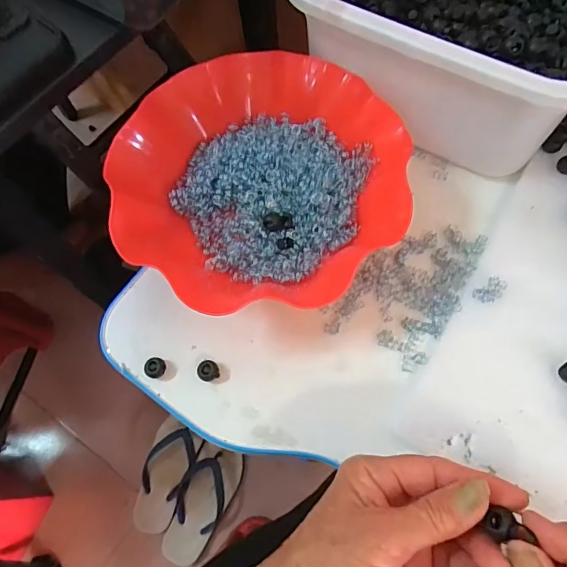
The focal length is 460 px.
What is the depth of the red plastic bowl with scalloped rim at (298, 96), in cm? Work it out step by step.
Edges: (103, 178), (408, 178)
Actual size ≈ 24.7 cm
Size in pixels = 408 - 103 = 305 px
Distance = focal length × actual size / size in pixels = 460 × 24.7 / 305 = 37.3 cm
